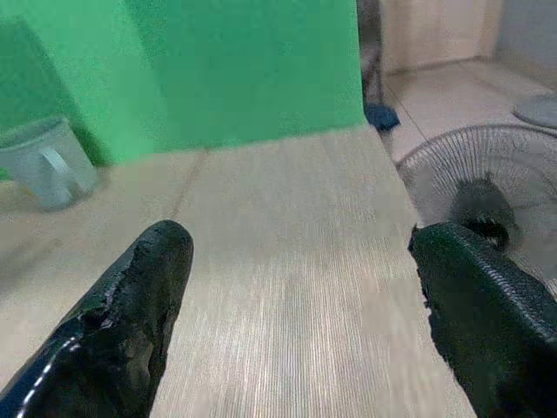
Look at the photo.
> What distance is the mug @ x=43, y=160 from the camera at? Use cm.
39.1 cm
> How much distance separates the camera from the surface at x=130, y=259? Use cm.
7.3 cm
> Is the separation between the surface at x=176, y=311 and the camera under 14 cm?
Yes
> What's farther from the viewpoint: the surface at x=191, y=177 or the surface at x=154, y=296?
The surface at x=191, y=177
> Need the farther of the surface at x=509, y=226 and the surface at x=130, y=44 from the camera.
The surface at x=509, y=226
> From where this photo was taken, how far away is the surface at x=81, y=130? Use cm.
45.8 cm
